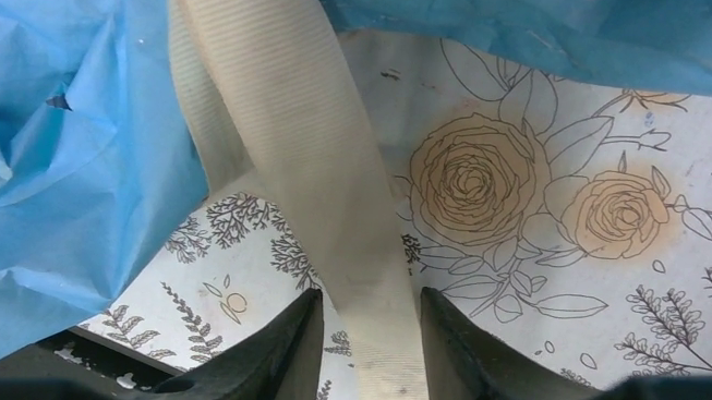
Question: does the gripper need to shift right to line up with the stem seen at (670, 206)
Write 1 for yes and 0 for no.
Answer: 1

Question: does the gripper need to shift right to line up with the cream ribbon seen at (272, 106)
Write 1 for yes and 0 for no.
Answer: 0

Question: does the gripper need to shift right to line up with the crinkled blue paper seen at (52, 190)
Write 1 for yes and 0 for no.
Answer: 0

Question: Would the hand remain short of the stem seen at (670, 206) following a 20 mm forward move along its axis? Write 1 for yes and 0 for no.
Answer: 0

